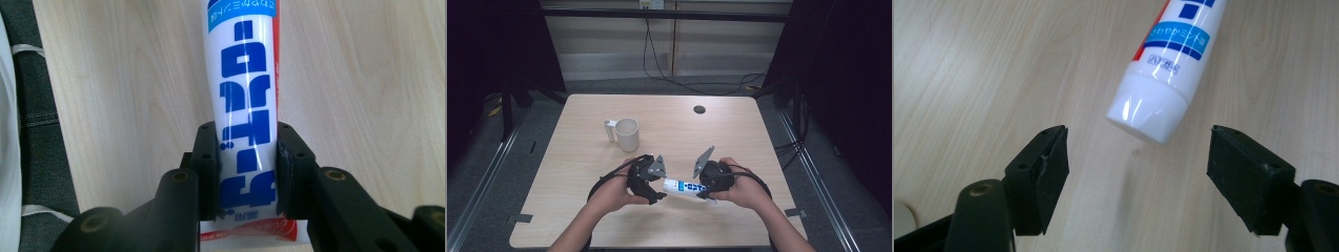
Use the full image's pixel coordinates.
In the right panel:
The true width of the white cap at column 1149, row 110 is 3 cm.
